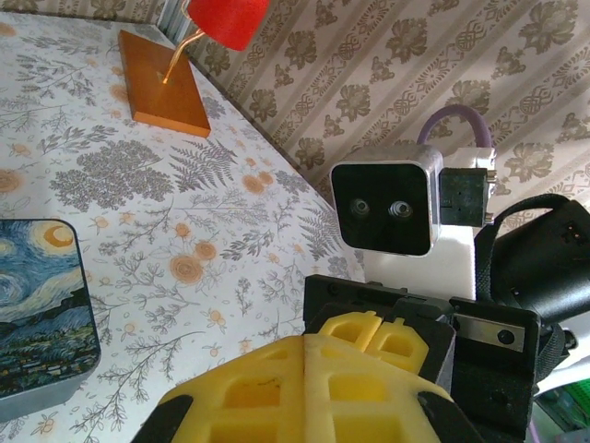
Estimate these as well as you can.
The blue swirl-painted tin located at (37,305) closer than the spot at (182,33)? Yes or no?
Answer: Yes
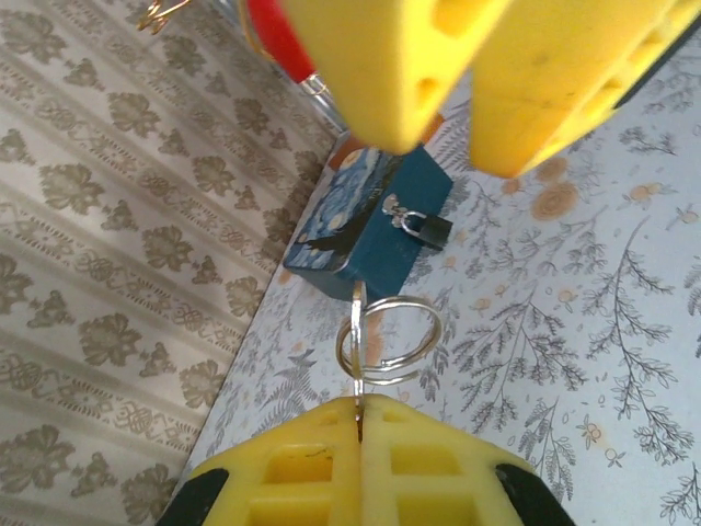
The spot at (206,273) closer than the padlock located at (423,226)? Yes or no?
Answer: No
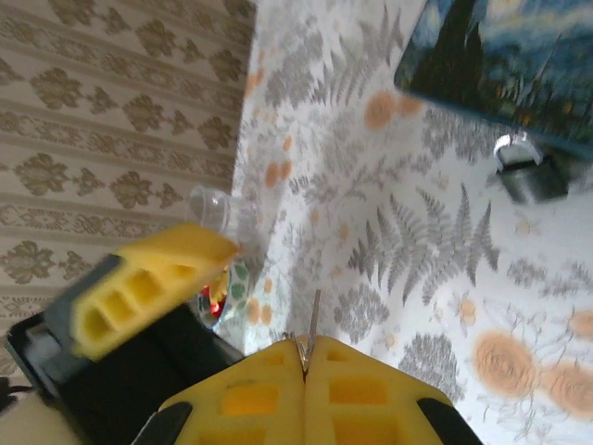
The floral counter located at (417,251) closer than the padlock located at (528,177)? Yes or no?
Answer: No
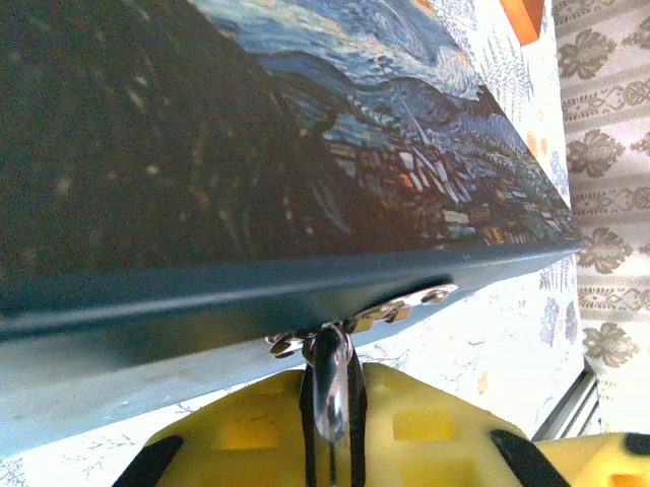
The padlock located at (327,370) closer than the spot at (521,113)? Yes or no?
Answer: Yes
